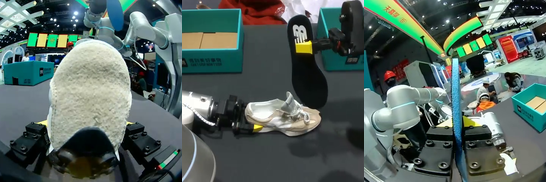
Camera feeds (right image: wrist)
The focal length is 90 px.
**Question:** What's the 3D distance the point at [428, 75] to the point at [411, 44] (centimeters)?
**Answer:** They're about 378.5 cm apart.

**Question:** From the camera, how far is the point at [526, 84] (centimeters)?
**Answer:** The depth is 235.7 cm.

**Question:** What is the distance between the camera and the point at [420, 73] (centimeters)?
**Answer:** Somewhere near 494.2 cm.

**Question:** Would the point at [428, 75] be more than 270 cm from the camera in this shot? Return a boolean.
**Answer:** true

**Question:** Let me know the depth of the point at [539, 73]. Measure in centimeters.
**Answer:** Estimated at 240.5 cm.

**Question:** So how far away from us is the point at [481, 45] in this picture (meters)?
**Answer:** The point at [481, 45] sits about 7.285 m away.

